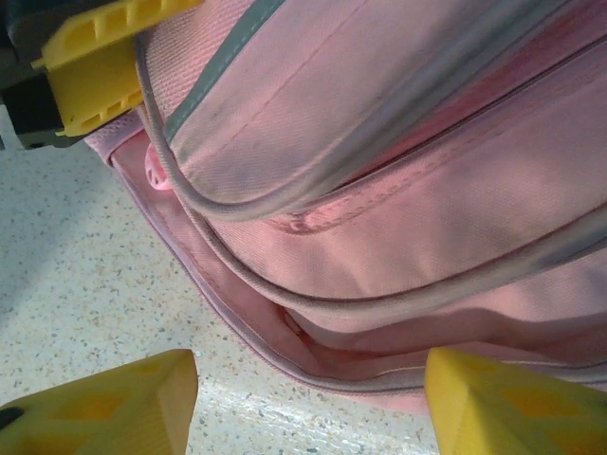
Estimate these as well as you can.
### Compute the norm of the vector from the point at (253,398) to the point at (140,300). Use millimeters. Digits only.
99

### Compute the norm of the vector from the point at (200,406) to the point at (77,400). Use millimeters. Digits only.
169

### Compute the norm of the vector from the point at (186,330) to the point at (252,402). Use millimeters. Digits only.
60

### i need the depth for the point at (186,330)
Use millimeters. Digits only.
230

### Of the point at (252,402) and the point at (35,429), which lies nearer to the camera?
point at (35,429)

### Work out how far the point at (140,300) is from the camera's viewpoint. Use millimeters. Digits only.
243

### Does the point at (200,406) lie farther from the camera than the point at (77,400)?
yes

